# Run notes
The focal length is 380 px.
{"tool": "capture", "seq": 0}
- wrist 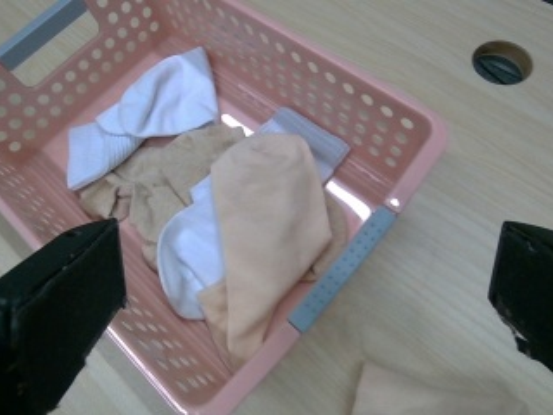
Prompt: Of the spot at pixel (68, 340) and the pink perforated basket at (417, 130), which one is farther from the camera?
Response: the pink perforated basket at (417, 130)

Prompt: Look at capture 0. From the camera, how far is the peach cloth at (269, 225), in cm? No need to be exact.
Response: approx. 25 cm

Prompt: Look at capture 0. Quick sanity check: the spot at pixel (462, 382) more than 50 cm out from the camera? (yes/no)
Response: no

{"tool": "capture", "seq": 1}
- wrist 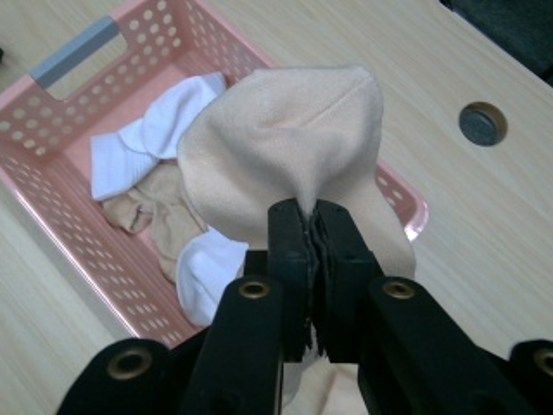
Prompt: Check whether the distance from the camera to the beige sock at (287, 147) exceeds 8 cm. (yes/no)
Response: yes

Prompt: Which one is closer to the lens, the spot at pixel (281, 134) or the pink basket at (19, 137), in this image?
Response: the spot at pixel (281, 134)

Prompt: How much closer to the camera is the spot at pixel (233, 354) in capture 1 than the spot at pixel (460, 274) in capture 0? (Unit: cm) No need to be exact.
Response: 21 cm

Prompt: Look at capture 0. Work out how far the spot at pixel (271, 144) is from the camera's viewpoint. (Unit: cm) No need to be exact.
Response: approx. 26 cm

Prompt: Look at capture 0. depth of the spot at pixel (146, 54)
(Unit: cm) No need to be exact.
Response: approx. 36 cm

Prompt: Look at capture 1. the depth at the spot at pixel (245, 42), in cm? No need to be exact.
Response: approx. 30 cm

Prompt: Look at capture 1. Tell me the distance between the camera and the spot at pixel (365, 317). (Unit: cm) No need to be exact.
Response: approx. 7 cm

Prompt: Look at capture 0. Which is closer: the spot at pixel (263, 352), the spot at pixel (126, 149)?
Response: the spot at pixel (263, 352)

